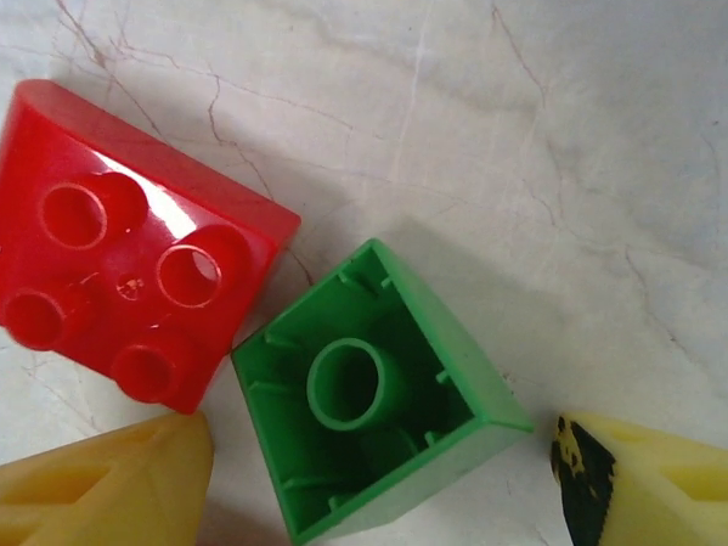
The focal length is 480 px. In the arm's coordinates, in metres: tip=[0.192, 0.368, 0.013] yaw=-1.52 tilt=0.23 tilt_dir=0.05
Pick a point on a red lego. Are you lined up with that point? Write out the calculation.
Red lego: pixel (125, 242)
Spot straight below the gripper: (382, 435)
Error right in the image ~ -0.036 m
Error up in the image ~ 0.043 m
Image right, in the arm's axes = (cos(yaw), sin(yaw)) = (cos(-1.52), sin(-1.52)) = (0.051, -0.999)
Image up, in the arm's axes = (-sin(yaw), cos(yaw)) = (0.999, 0.051)
Move = error right * image right + error up * image up = -0.036 * (0.051, -0.999) + 0.043 * (0.999, 0.051) = (0.041, 0.038) m
New position = tip + move = (0.192, 0.368) + (0.041, 0.038) = (0.233, 0.406) m
Length of the move = sqrt(0.041**2 + 0.038**2) = 0.056 m
Lined up (within 0.02 m)? 0.056 >= 0.02, so no
